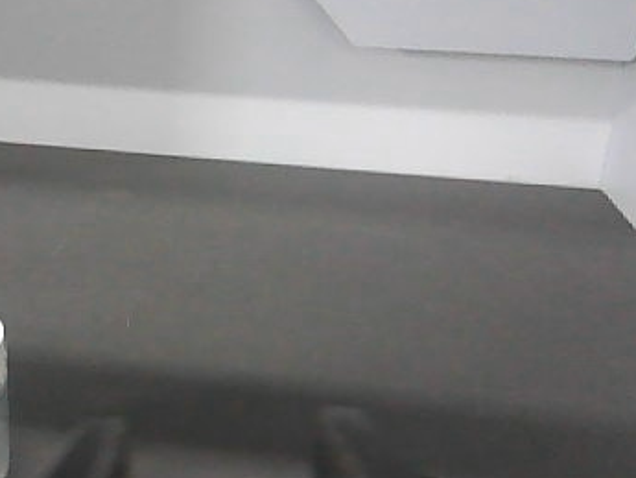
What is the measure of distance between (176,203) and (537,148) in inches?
14.88

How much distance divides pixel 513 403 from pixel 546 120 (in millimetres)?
480

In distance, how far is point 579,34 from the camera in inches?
34.74

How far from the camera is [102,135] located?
97.2cm

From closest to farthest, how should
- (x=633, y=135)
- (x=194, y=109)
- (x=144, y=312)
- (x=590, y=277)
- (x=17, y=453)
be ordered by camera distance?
(x=17, y=453)
(x=144, y=312)
(x=590, y=277)
(x=633, y=135)
(x=194, y=109)

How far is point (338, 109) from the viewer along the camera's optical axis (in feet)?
3.111

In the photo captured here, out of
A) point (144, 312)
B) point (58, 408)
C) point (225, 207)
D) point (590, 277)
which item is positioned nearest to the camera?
point (58, 408)

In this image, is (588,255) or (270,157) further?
(270,157)

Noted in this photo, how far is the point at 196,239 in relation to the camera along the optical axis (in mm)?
732

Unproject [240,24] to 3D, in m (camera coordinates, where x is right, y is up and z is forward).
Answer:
(-0.078, 0.216, 0.918)

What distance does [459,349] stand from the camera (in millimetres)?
586

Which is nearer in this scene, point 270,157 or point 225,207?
point 225,207

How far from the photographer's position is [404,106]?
0.943 metres

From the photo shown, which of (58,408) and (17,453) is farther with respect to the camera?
(58,408)

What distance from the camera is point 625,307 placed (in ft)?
2.200

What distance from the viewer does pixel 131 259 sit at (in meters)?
0.679

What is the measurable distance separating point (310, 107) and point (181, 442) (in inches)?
21.69

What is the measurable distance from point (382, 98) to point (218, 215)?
0.243 metres

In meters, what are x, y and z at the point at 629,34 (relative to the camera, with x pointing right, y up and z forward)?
(0.281, 0.187, 0.878)

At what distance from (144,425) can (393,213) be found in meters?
0.413

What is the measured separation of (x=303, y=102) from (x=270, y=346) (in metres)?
0.433

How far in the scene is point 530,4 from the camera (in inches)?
34.47

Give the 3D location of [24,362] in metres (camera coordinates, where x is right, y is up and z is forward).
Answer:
(-0.171, -0.072, 0.517)
